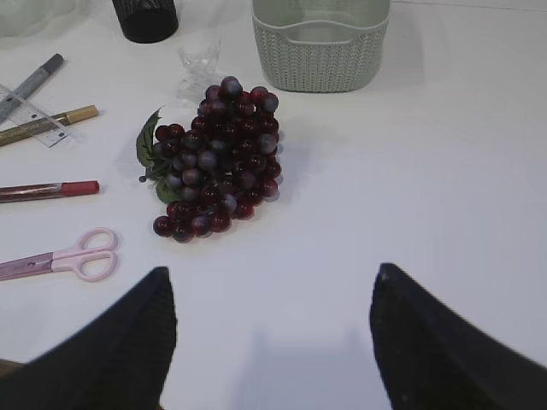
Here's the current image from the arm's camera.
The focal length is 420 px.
[INFO] forward reach from the jaw tips to the grape at <162, 226>: 9.3 inches
[INFO] forward reach from the jaw tips to the green basket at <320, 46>: 14.4 inches
[INFO] sideways alignment to the green basket: right: 2.3 inches
[INFO] required vertical TCP shift to the green basket, wrist frame: up: 1.0 inches
